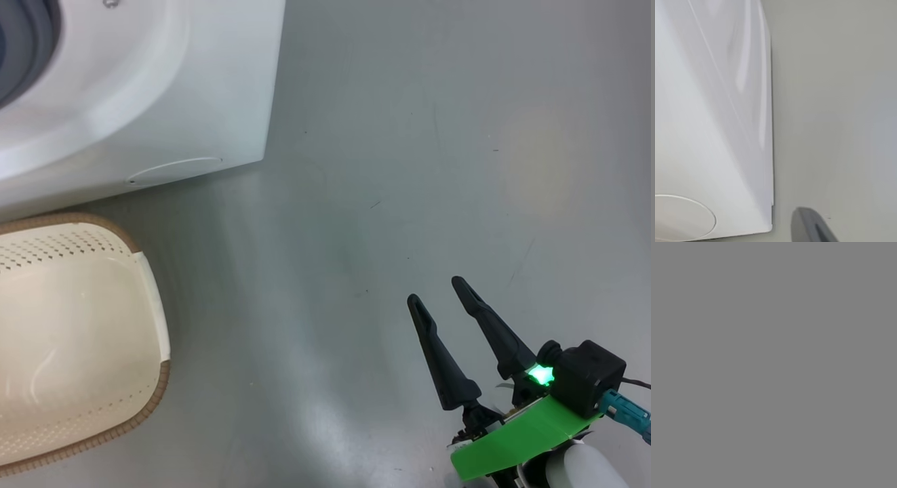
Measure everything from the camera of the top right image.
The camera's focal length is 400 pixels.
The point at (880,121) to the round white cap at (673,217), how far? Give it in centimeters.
Around 28.6cm.
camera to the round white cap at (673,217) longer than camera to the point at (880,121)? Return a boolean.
False
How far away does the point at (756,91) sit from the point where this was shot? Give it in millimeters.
The point at (756,91) sits about 471mm away.
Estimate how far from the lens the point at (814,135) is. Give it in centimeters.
That's 54.2cm.
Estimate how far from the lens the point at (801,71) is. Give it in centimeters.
That's 63.3cm.
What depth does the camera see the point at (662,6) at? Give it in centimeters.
Roughly 24.4cm from the viewpoint.
